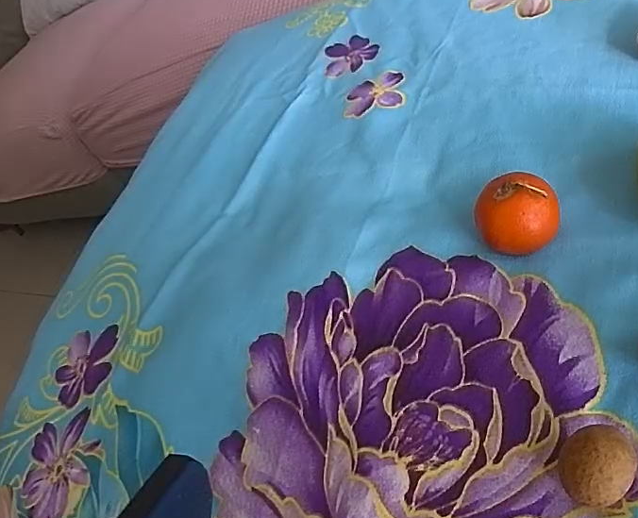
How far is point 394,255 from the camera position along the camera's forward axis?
26.3 cm

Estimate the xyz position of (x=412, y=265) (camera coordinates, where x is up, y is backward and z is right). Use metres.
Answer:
(-0.003, -0.254, 0.041)

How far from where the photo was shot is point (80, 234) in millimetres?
1461

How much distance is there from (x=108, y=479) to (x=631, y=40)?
1.209 ft

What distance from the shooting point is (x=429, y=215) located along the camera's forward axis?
10.61 inches

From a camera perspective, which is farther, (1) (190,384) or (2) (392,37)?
(2) (392,37)

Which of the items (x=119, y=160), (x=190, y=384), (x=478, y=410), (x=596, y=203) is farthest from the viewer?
(x=119, y=160)

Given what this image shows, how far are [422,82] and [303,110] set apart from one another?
8.2cm

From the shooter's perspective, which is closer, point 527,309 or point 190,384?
point 527,309

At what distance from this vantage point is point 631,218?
0.710ft

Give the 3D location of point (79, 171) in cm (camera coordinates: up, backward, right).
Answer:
(15.8, -97.6, -43.7)

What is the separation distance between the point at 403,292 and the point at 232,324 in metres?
0.089

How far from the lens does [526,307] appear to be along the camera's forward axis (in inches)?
8.40

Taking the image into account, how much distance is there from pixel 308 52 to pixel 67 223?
1.322 meters

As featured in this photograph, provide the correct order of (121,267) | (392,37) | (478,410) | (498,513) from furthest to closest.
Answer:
(392,37), (121,267), (478,410), (498,513)

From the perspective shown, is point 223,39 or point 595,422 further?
point 223,39

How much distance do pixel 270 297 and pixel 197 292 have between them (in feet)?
0.167

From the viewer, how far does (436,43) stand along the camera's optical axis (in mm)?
357

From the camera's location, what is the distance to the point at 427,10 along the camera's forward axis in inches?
15.25

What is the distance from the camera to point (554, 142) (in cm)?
26.2

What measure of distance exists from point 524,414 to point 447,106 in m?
0.188

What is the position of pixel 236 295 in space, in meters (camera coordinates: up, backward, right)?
(-0.018, -0.293, -0.042)

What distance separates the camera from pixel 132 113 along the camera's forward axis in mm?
781
